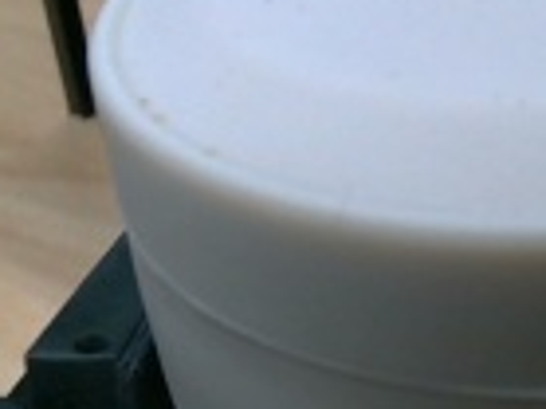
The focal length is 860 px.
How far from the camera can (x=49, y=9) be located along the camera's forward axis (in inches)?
12.19

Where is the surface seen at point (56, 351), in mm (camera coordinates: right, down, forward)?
(-18, 12, 74)

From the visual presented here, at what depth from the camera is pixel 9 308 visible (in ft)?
0.80

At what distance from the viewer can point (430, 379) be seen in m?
0.05

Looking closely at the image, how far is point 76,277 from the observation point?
0.830ft

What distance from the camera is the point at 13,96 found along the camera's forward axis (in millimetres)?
343

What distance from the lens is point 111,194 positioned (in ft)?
0.94

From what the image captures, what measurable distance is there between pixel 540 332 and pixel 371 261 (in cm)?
1.1

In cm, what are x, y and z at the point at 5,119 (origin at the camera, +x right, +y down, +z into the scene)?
(-9.6, -3.1, 32.9)

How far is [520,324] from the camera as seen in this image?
4.7 centimetres

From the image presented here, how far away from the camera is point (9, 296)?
24.8cm

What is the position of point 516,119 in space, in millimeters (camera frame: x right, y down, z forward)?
(15, -5, 50)

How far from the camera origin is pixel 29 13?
0.41m
